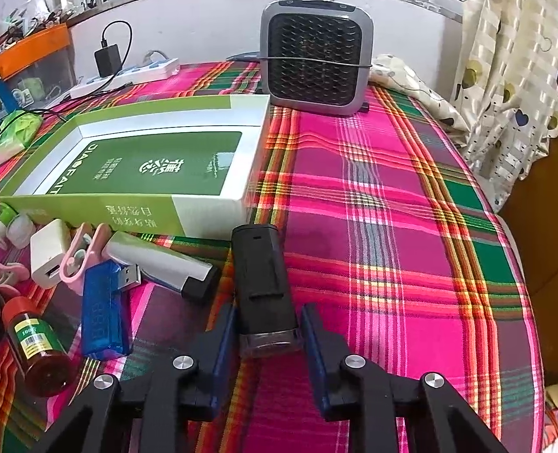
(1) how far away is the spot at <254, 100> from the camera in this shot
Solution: Around 228 millimetres.
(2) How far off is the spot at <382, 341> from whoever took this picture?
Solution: The depth is 116 millimetres.
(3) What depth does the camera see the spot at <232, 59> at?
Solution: It's about 463 millimetres away.
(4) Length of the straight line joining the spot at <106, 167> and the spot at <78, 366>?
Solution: Looks like 178 millimetres.
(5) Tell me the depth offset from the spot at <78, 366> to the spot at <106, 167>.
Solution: by 110 millimetres
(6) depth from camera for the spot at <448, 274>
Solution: Roughly 143 millimetres from the viewpoint.
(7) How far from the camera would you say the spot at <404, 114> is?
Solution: That's 313 millimetres.
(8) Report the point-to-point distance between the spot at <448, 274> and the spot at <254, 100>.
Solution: About 212 millimetres.
